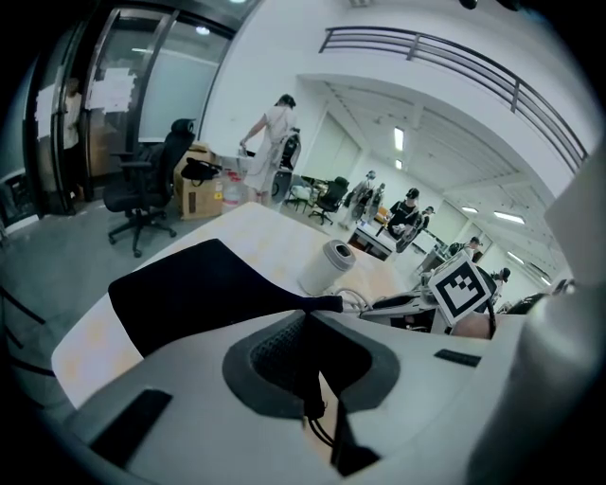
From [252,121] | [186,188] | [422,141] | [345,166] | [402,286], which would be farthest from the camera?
[345,166]

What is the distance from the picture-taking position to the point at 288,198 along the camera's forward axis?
3.402m

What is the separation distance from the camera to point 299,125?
2.455 m

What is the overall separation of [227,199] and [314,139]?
8.738 ft

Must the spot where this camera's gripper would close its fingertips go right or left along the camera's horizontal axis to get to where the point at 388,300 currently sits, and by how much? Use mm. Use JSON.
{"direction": "right", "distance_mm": 149}

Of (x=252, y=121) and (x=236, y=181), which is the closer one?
(x=236, y=181)

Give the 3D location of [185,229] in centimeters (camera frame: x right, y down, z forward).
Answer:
(-124.6, -10.5, 122.3)

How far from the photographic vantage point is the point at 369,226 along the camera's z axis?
6.467ft

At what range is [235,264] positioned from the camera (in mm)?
276

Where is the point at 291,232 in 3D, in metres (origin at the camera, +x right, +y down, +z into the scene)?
(-0.049, -0.025, 0.483)

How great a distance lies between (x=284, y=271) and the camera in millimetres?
329

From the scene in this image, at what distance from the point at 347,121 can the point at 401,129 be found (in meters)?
1.911

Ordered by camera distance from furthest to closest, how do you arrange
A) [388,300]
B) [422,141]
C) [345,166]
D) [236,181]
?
[345,166] > [422,141] > [236,181] > [388,300]

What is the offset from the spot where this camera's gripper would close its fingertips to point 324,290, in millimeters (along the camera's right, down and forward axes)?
(32, 55, 187)

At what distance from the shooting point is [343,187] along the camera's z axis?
3289 mm

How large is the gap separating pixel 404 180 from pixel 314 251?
6.239 m

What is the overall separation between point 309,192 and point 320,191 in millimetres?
556

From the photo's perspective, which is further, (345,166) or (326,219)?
(345,166)

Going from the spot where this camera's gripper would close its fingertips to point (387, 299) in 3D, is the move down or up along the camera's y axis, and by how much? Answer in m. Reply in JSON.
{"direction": "down", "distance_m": 0.061}

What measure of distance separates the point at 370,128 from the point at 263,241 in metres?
4.777

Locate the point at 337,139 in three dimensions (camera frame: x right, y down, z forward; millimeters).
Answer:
(974, -3061, 3796)

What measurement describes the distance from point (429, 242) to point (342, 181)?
16.131 feet

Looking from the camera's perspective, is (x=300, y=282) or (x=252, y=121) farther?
(x=252, y=121)

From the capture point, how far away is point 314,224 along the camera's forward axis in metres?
3.131

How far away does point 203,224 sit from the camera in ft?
4.611

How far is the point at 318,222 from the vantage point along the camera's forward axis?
3.317 m

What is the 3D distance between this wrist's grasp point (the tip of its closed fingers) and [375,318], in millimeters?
155
